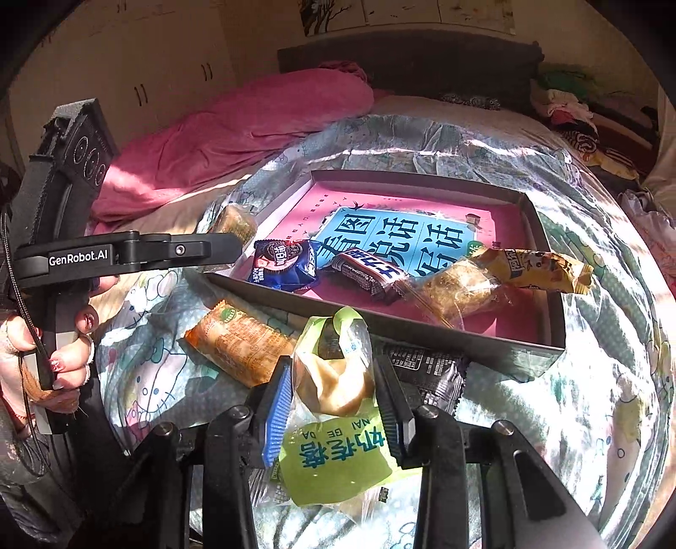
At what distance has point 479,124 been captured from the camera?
0.668 m

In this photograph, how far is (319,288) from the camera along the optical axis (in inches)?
8.89

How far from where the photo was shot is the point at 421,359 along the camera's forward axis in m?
0.150

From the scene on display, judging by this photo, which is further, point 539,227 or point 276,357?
point 539,227

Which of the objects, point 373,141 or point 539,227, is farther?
point 373,141

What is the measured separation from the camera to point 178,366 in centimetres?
19.6

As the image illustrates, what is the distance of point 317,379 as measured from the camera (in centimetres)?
10.2

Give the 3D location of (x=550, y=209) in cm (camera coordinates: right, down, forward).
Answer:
(32.3, -12.9, 27.3)

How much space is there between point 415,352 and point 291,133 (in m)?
0.758

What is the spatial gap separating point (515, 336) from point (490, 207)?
0.186m

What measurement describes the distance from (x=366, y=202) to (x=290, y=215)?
9.9 cm

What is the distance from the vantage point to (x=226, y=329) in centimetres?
18.5

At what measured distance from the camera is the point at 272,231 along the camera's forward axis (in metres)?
0.303

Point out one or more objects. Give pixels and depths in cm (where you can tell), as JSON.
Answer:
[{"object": "orange cracker packet", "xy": [237, 342], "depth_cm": 17.7}, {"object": "blue cookie packet", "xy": [284, 263], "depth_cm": 21.8}, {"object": "dark brown chocolate-bar wrapper", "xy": [372, 275], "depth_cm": 19.6}, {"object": "black printed sachet", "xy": [427, 372], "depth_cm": 14.2}, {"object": "clear-wrapped brown cake", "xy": [459, 292]}, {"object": "pink blanket", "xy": [237, 123], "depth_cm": 55.9}]

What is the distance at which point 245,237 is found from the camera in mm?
152

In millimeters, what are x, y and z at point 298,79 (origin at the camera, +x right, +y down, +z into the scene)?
(-125, -732, 645)

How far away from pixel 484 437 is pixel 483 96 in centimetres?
190.2

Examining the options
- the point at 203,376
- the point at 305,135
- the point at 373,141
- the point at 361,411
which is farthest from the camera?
the point at 305,135
